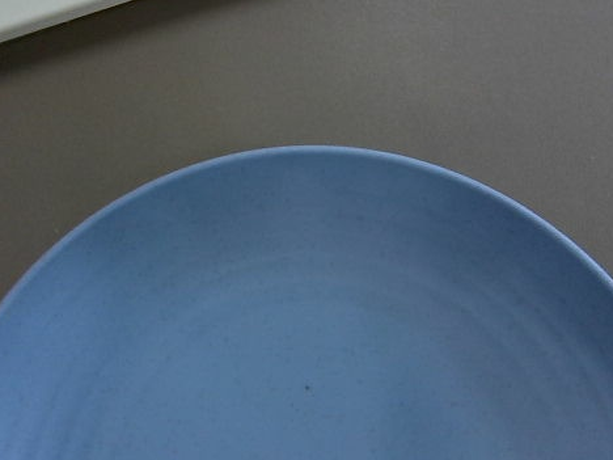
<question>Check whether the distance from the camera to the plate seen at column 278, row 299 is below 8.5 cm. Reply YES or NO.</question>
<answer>NO.</answer>
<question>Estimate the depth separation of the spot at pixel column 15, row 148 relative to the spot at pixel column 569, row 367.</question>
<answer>4.3 cm.</answer>
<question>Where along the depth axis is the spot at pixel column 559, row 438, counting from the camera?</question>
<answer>18.5 cm.</answer>
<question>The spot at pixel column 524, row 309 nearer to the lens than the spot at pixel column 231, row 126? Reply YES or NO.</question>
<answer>YES.</answer>
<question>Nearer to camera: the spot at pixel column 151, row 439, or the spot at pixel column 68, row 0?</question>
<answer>The spot at pixel column 151, row 439.</answer>
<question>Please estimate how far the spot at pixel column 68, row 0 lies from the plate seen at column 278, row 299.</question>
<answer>14.7 cm.</answer>
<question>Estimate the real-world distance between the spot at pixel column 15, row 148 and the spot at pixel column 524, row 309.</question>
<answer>19.0 cm.</answer>
